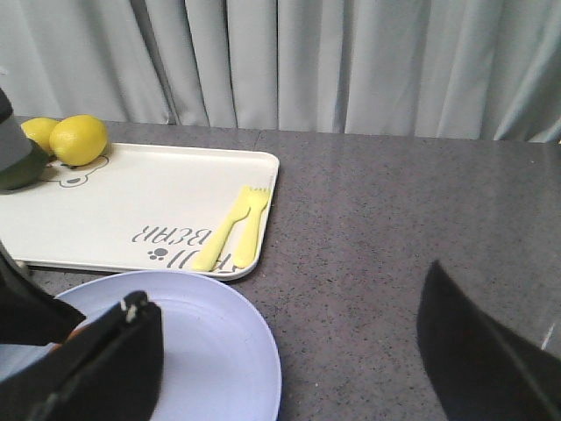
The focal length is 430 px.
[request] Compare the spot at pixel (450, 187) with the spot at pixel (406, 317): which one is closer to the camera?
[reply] Going with the spot at pixel (406, 317).
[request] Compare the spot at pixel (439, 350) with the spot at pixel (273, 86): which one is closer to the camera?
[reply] Going with the spot at pixel (439, 350).
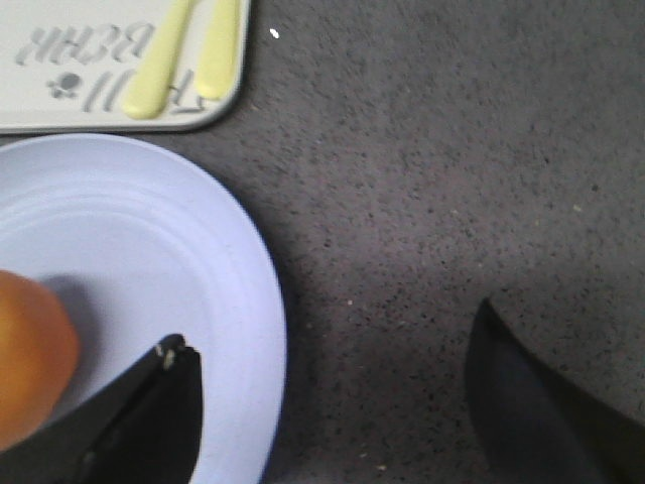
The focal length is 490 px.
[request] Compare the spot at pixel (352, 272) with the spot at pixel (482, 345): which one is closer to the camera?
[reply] Going with the spot at pixel (482, 345).
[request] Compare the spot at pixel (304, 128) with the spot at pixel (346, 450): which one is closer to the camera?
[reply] Going with the spot at pixel (346, 450).
